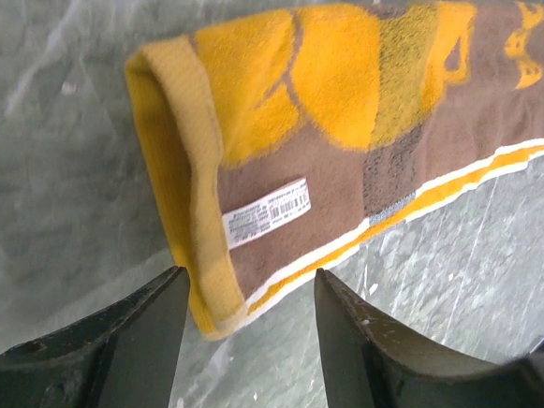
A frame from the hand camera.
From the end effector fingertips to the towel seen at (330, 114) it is 8.6 centimeters.
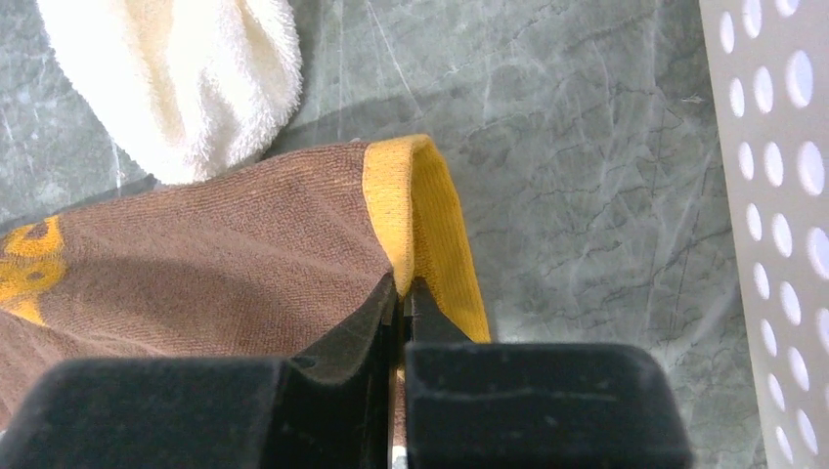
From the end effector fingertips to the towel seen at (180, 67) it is 10.0 centimeters.
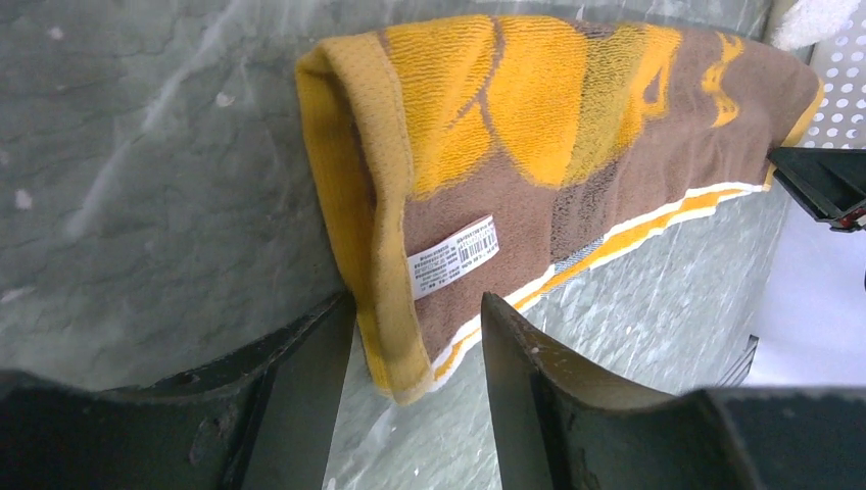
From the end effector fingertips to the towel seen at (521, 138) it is 7.7 centimeters.
